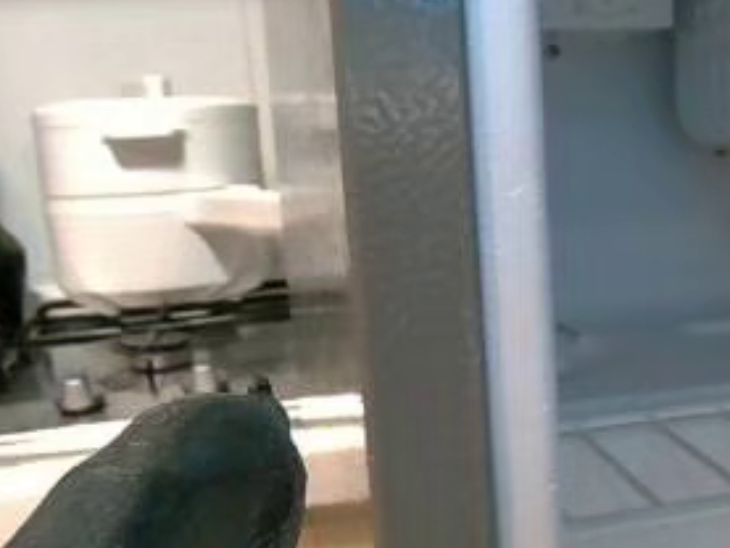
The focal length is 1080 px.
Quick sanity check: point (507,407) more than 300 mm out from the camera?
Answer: No.
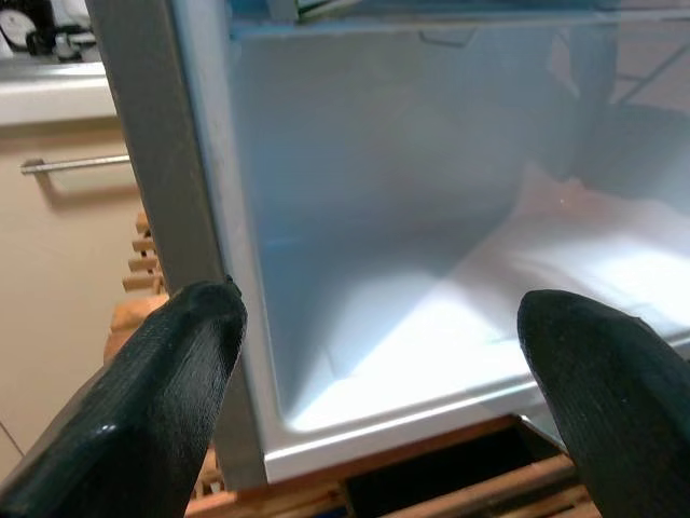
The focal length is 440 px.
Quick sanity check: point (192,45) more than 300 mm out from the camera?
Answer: No.
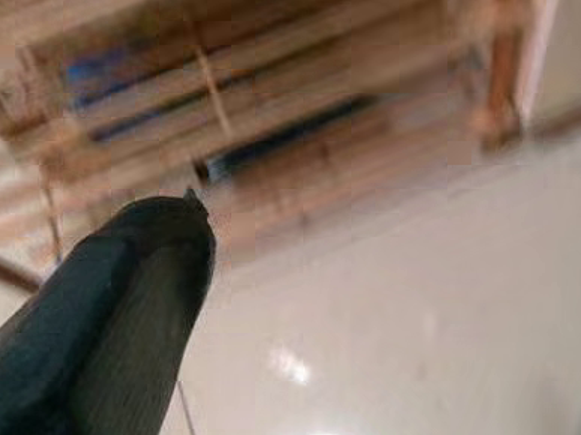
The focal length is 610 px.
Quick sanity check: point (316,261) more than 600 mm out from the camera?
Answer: Yes.
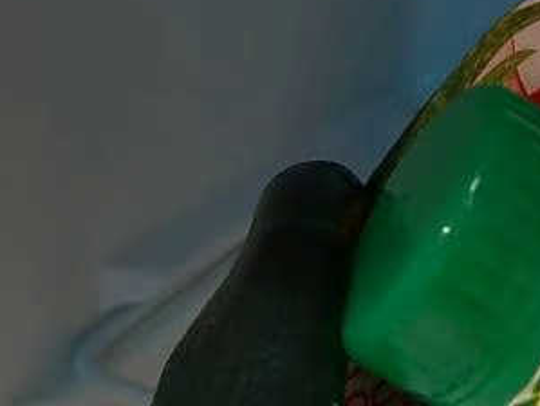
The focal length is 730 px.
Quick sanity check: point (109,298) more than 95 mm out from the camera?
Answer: Yes.
